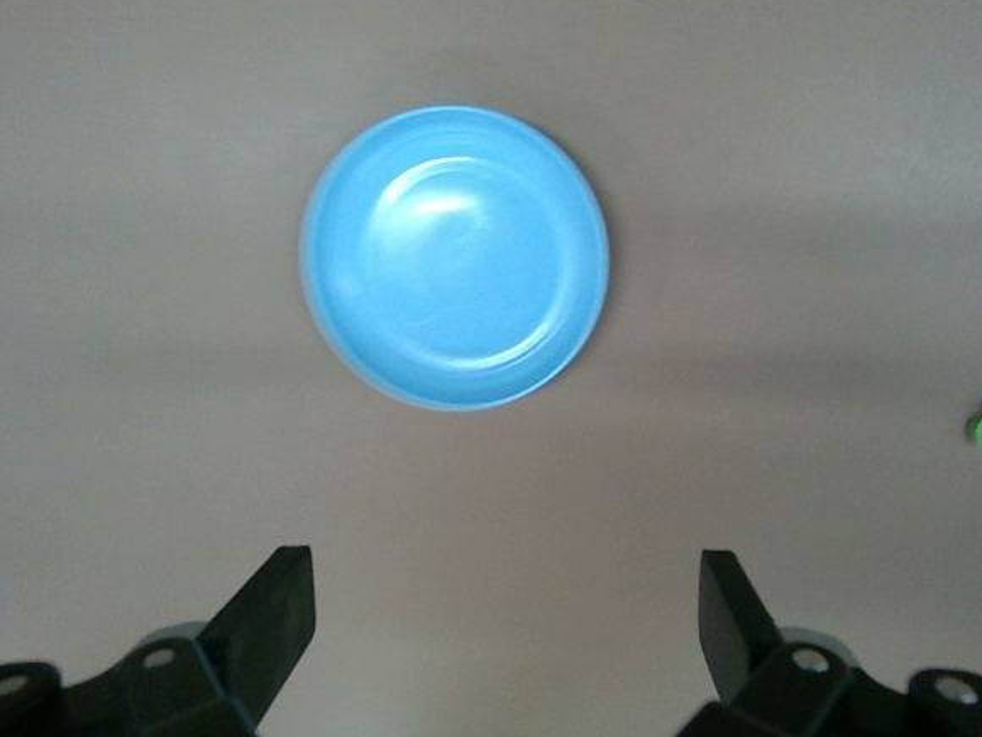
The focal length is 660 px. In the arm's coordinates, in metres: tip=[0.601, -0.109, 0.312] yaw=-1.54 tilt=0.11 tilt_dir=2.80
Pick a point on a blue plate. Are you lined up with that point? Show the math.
Blue plate: at (457, 253)
Where the gripper would land: (548, 349)
Offset right in the picture: about -0.060 m
Offset up in the picture: about 0.066 m
Picture right, in the arm's axes = (cos(yaw), sin(yaw)) = (cos(-1.54), sin(-1.54)) = (0.031, -1.000)
Picture up, in the arm's axes = (-sin(yaw), cos(yaw)) = (1.000, 0.031)
Move = offset right * picture right + offset up * picture up = -0.060 * (0.031, -1.000) + 0.066 * (1.000, 0.031) = (0.064, 0.062) m
New position = tip + move = (0.601, -0.109) + (0.064, 0.062) = (0.665, -0.047) m
Length of the move = sqrt(0.064^2 + 0.062^2) = 0.089 m
Lined up (within 0.02 m)? 0.089 >= 0.02, so no
